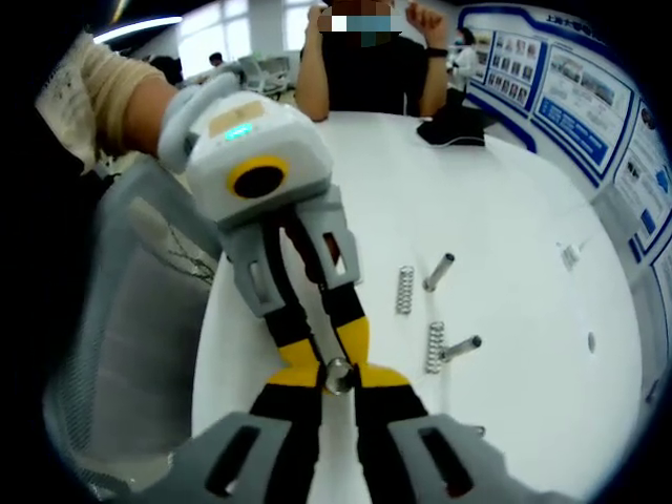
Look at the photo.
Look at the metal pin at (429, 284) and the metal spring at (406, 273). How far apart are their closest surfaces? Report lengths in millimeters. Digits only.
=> 12
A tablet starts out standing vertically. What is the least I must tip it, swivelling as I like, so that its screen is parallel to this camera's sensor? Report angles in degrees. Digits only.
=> 54
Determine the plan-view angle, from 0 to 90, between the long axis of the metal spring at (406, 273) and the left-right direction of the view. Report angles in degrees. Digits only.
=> 75
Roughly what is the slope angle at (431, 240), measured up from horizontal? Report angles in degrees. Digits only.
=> 0
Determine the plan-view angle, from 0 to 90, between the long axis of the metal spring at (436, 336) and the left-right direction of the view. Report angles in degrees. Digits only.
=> 76
